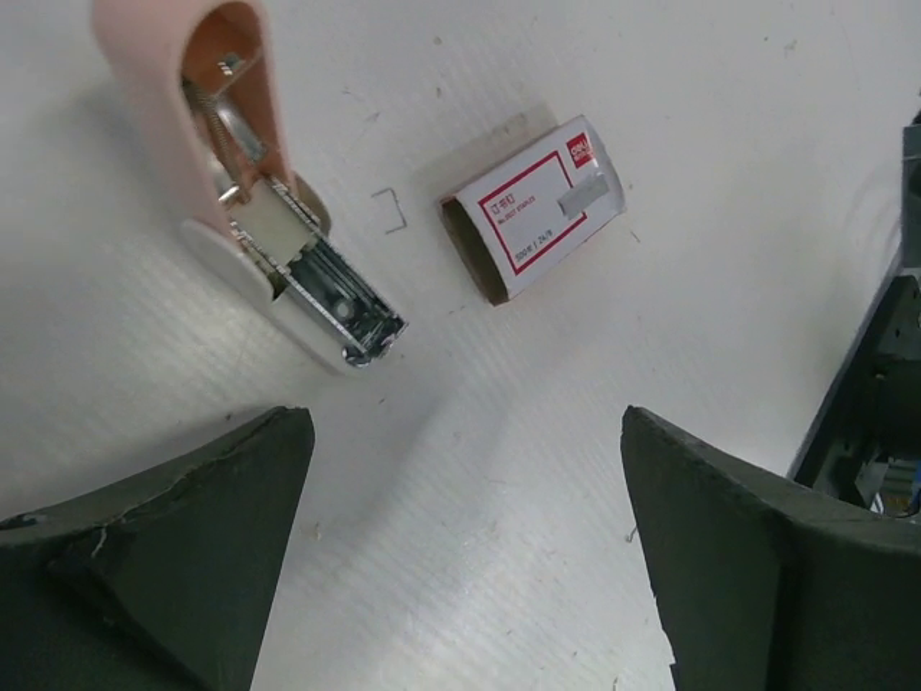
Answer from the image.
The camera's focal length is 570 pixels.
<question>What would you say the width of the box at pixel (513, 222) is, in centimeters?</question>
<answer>Approximately 3.8 cm.</answer>
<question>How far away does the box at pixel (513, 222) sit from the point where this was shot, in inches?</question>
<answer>About 7.2 in from the camera.</answer>
